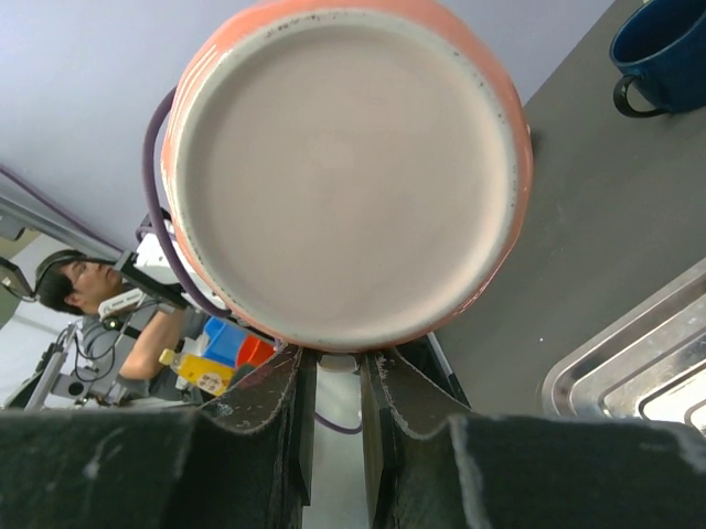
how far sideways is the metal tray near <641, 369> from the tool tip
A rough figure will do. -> 24 centimeters right.
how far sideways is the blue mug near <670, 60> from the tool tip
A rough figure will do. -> 29 centimeters right.
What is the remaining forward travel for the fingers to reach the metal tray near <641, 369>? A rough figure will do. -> 8 centimeters.
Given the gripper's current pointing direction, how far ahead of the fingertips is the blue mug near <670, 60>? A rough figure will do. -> 31 centimeters.
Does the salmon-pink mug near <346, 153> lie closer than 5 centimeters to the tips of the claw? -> No.
